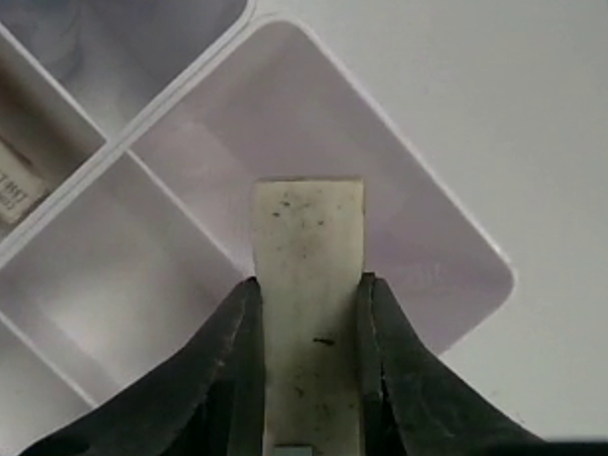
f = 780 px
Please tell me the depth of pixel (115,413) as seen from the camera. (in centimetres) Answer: Its depth is about 8.7 centimetres.
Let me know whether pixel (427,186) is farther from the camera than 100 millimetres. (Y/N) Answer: Y
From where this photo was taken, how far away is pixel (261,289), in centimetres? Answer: Approximately 13.7 centimetres.
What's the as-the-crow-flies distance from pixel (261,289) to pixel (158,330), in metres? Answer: That's roughly 0.174 metres.
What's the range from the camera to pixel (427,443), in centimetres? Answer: Roughly 7.3 centimetres.
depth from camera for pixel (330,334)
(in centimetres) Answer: The camera is 13.7 centimetres from pixel (330,334).
